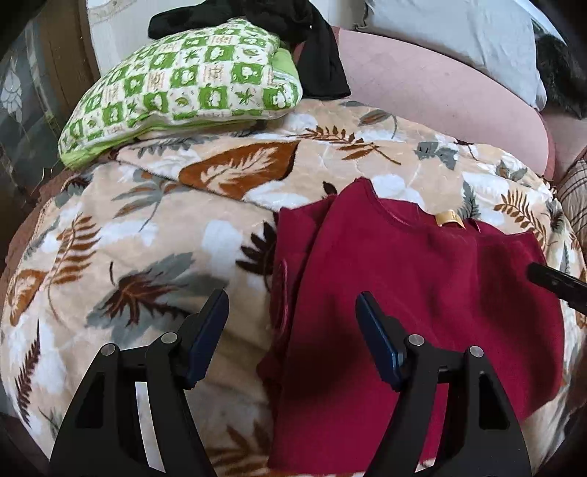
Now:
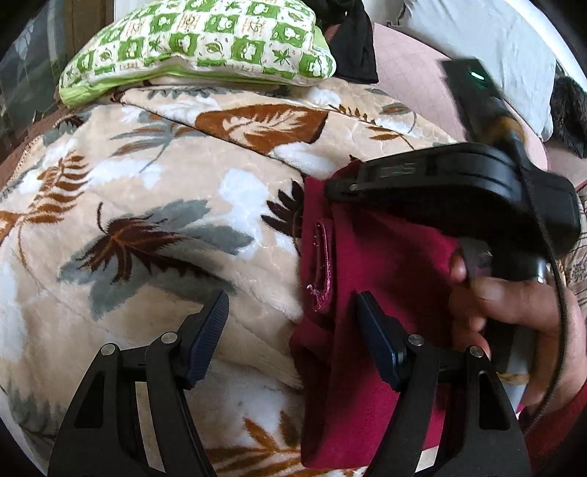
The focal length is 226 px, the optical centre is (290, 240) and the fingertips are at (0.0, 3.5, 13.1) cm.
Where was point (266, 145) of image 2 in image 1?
[238, 192]
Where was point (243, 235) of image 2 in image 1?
[220, 280]
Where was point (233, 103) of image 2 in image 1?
[210, 152]
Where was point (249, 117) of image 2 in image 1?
[225, 163]
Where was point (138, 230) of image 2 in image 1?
[140, 284]
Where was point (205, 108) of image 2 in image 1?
[186, 161]
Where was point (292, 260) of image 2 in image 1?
[261, 297]
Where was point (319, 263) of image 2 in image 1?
[281, 298]
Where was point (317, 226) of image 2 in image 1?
[280, 264]
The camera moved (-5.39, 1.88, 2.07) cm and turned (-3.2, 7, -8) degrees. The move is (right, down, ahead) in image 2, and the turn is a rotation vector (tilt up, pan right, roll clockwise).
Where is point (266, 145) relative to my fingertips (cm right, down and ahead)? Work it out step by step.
Match in image 1: (238, 192)
Lens distortion: small
Without the rotation = (238, 192) rotated by (3.2, -7, 8) degrees = (216, 168)
Shift in x = 216 − 266 = -50 px
Pixels from centre = 216 − 290 = -74 px
Depth = (focal length × move right − pixels from centre × move ahead) ÷ shift = (226 × (-5.39) − (-74) × 2.07) ÷ (-50) = (-1218.14 − (-153.18)) ÷ (-50) = -1064.96 ÷ (-50) = 21.3 cm
Right of the camera ≈ -2.5 cm
Down from the camera ≈ -9.6 cm
Offset = (right, down, depth) − fingertips = (-2.5, -9.6, 21.3) − (0.0, 3.5, 13.1) = (-2.5, -13.1, 8.2) cm
Between the fingers? no
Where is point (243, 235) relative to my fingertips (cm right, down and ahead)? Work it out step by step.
Match in image 1: (220, 280)
Lens distortion: small
Without the rotation = (220, 280) rotated by (3.2, -7, 8) degrees = (185, 256)
Shift in x = 185 − 243 = -58 px
Pixels from centre = 185 − 290 = -105 px
Depth = (focal length × move right − pixels from centre × move ahead) ÷ shift = (226 × (-5.39) − (-105) × 2.07) ÷ (-58) = (-1218.14 − (-217.35)) ÷ (-58) = -1000.79 ÷ (-58) = 17.3 cm
Right of the camera = (x − centre x) × depth ÷ focal length = (243 − 290) × 17.3 ÷ 226 = -3.6 cm
Down from the camera = (y − centre y) × depth ÷ focal length = (235 − 240) × 17.3 ÷ 226 = -0.4 cm
Offset = (right, down, depth) − fingertips = (-3.6, -0.4, 17.3) − (0.0, 3.5, 13.1) = (-3.6, -3.9, 4.2) cm
Between the fingers? no
